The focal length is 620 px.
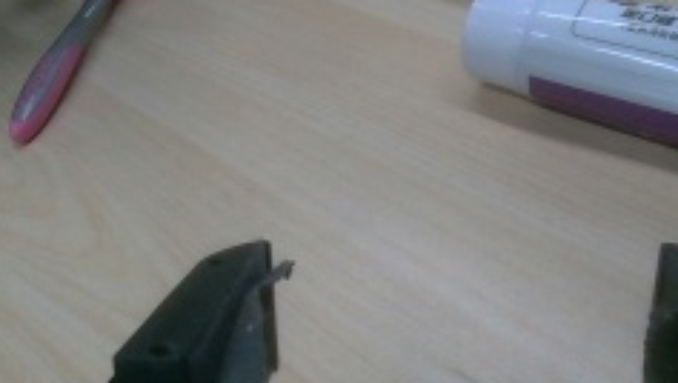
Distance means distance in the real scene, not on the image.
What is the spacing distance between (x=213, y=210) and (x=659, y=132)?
131mm

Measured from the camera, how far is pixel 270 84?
0.752 ft

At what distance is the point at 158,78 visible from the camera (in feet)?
0.820

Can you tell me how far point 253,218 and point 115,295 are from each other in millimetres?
45

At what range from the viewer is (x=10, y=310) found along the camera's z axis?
0.195 m

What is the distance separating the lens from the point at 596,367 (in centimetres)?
13.3

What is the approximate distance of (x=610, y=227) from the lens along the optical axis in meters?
0.154

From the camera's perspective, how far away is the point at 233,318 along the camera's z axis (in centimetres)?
8.1

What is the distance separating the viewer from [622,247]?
150mm

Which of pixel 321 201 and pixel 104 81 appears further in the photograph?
pixel 104 81

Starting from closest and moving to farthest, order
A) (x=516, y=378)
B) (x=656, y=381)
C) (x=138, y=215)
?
(x=656, y=381) → (x=516, y=378) → (x=138, y=215)

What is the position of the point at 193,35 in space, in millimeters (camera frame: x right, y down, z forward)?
(-57, -62, 262)

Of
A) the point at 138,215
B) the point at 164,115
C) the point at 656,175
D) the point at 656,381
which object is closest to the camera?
the point at 656,381

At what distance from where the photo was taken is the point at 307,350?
0.516ft

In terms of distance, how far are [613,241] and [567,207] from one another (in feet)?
0.051

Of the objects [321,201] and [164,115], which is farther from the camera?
[164,115]

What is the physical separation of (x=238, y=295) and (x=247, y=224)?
10.7 cm

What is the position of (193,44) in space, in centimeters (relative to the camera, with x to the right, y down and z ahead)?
(-5.7, -5.8, 25.9)

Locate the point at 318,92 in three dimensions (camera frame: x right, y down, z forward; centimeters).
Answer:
(-0.6, -3.4, 21.9)

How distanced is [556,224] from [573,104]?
0.036m

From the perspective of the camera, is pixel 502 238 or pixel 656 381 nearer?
pixel 656 381

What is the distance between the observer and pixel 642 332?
5.29 inches
